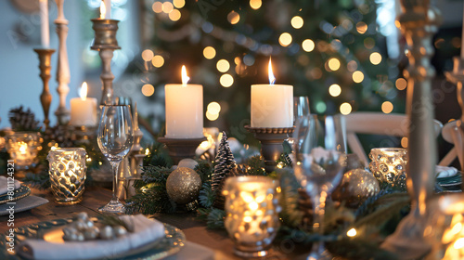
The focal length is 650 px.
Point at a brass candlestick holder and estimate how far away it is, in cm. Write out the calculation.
Location: (106, 54)
Endpoints: (104, 19), (108, 104)
Apparent size = sqrt((108 - 104)^2 + (104 - 19)^2) = 85 px
Actual size: about 18.5 cm
Depth = focal length * actual size / apparent size = 650 * 18.5 / 85 = 141.5 cm
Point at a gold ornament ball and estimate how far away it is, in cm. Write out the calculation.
Location: (355, 188)
Endpoints: (332, 198), (375, 178)
Apparent size = sqrt((375 - 332)^2 + (198 - 178)^2) = 47 px
Actual size: about 7.2 cm
Depth = focal length * actual size / apparent size = 650 * 7.2 / 47 = 99.6 cm
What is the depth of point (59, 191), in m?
1.205
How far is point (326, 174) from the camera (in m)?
0.909
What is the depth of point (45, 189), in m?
1.329
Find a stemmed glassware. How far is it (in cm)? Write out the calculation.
Location: (115, 144)
Endpoints: (113, 212), (116, 105)
Apparent size = sqrt((116 - 113)^2 + (212 - 105)^2) = 107 px
Actual size: about 18.8 cm
Depth = focal length * actual size / apparent size = 650 * 18.8 / 107 = 114.2 cm
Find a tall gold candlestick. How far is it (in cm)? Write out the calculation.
Location: (45, 80)
Endpoints: (45, 48), (46, 127)
Apparent size = sqrt((46 - 45)^2 + (127 - 48)^2) = 79 px
Actual size: about 21.6 cm
Depth = focal length * actual size / apparent size = 650 * 21.6 / 79 = 177.7 cm
